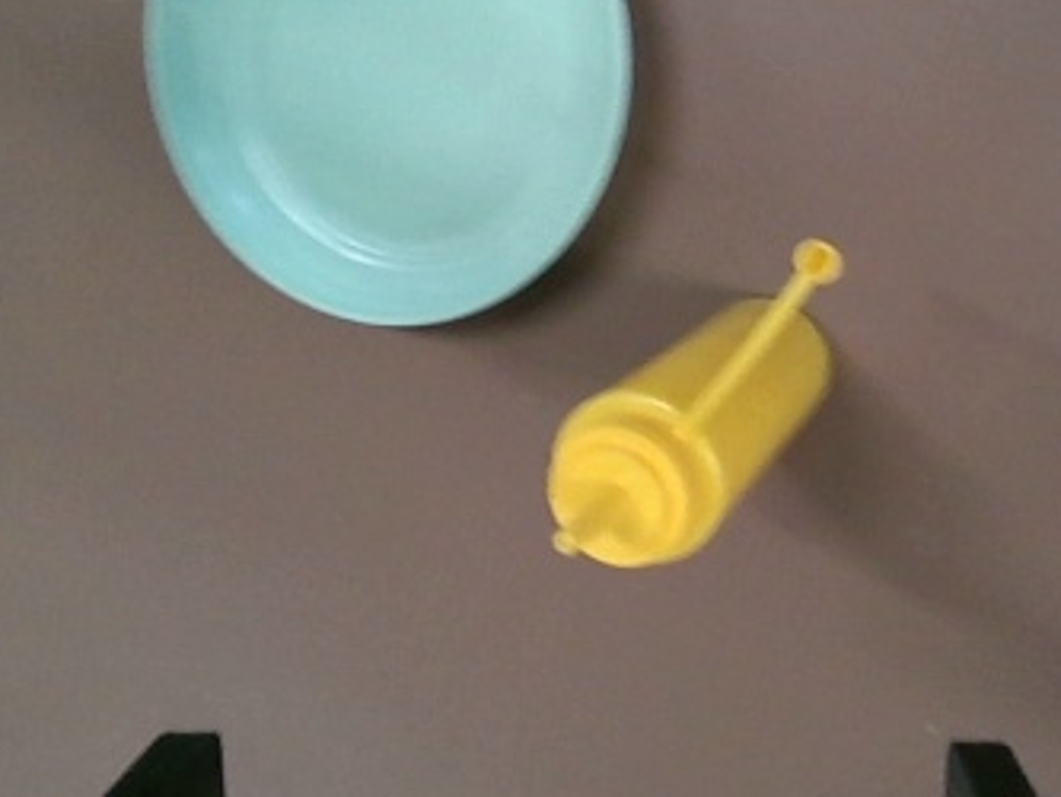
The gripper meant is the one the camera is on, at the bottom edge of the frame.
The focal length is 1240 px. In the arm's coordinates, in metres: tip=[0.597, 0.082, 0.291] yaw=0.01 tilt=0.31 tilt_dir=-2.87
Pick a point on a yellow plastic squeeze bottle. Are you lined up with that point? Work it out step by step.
Yellow plastic squeeze bottle: pixel (657, 457)
Going straight down, the gripper lands at: (881, 333)
Offset right in the picture ≈ -0.039 m
Offset up in the picture ≈ -0.007 m
Picture right, in the arm's axes = (cos(yaw), sin(yaw)) = (cos(0.01), sin(0.01)) = (1.000, 0.010)
Picture up, in the arm's axes = (-sin(yaw), cos(yaw)) = (-0.010, 1.000)
Move = offset right × picture right + offset up × picture up = -0.039 × (1.000, 0.010) + (-0.007) × (-0.010, 1.000) = (-0.039, -0.007) m
Target = tip + move = (0.597, 0.082) + (-0.039, -0.007) = (0.558, 0.075) m
Length of the move = √((-0.039)² + (-0.007)²) = 0.040 m
Lined up (within 0.02 m)? 0.040 ≥ 0.02, so no
